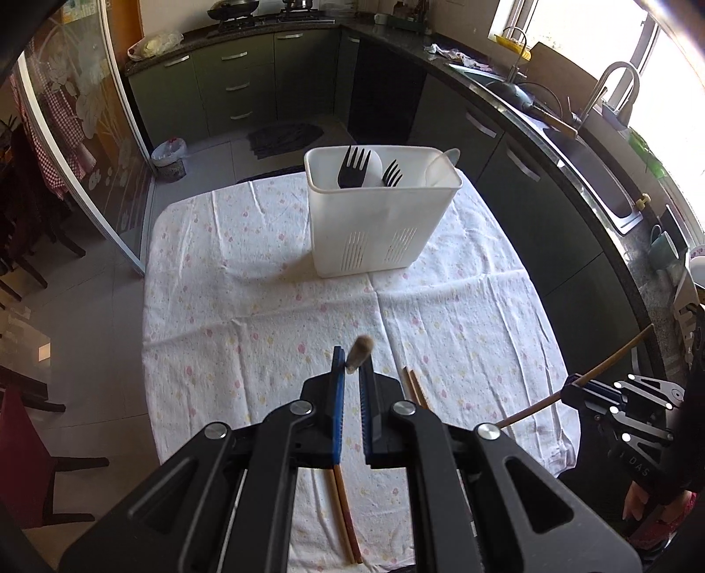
Can you measure the caddy at x=379, y=221 to the cloth at x=246, y=309? Tell me briefly. Looks like 7.6 inches.
Determine the distance from the spot at x=427, y=251 to the spot at x=398, y=504. Answer in a sentence. My estimate is 13.5 inches.
So how far away from us is the spot at x=356, y=497 in this picture? Answer in a sentence. The camera is 9.3 inches from the spot at x=356, y=497.
distance from camera to the spot at x=153, y=176? Tell me briefly. Estimated at 51.7 inches.
